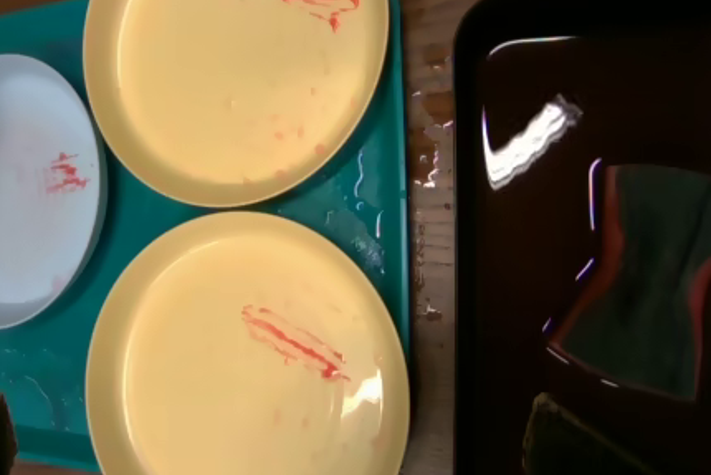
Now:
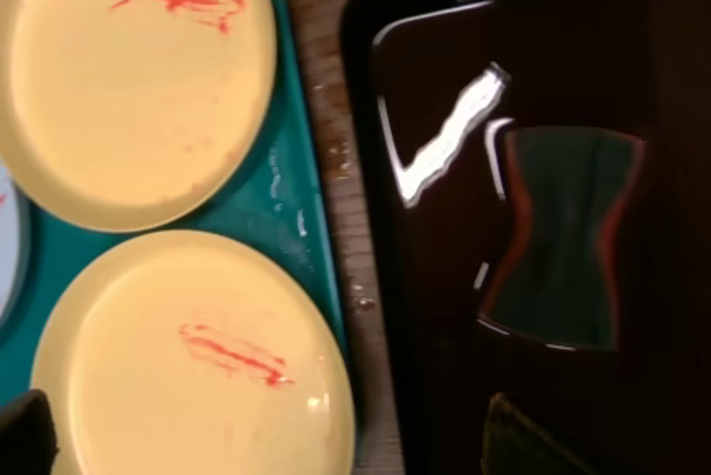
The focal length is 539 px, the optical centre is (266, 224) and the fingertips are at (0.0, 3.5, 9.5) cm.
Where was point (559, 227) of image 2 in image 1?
[654, 268]
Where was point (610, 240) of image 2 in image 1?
[704, 289]
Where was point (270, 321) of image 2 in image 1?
[334, 315]
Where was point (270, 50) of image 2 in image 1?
[378, 50]
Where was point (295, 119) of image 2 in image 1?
[392, 122]
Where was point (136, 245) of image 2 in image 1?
[213, 221]
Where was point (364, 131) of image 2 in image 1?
[463, 141]
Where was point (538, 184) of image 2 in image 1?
[635, 222]
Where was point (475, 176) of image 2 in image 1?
[569, 202]
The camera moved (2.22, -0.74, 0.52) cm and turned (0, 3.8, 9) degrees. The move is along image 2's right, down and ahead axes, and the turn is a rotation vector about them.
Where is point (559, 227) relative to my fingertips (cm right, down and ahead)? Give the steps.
In image 1: (654, 268)
Lens distortion: small
Without the rotation = (654, 268) rotated by (0, -3.8, -9) degrees = (604, 210)
Shift in x = 604 − 559 = 45 px
Pixels from centre = 604 − 266 = 338 px
Depth = (focal length × move right − pixels from centre × move ahead) / shift = (539 × 2.22 − 338 × 0.52) / 45 = (1196.58 − 175.76) / 45 = 1020.82 / 45 = 22.7 cm
Right of the camera ≈ 12.5 cm
Down from the camera ≈ 0.2 cm
Offset = (right, down, depth) − fingertips = (12.5, 0.2, 22.7) − (0.0, 3.5, 9.5) = (12.5, -3.3, 13.2) cm
Between the fingers? no
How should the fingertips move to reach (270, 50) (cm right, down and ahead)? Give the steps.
In image 1: (378, 50)
Lens distortion: small
Without the rotation = (378, 50) rotated by (0, -3.8, -9) degrees = (313, 39)
Shift in x = 313 − 270 = 43 px
Pixels from centre = 313 − 266 = 47 px
Depth = (focal length × move right − pixels from centre × move ahead) / shift = (539 × 2.22 − 47 × 0.52) / 43 = (1196.58 − 24.44) / 43 = 1172.14 / 43 = 27.3 cm
Right of the camera = (x − centre x) × depth / focal length = (270 − 266) × 27.3 / 539 = 0.2 cm
Down from the camera = (y − centre y) × depth / focal length = (50 − 224) × 27.3 / 539 = -8.8 cm
Offset = (right, down, depth) − fingertips = (0.2, -8.8, 27.3) − (0.0, 3.5, 9.5) = (0.2, -12.3, 17.8) cm
Between the fingers? no
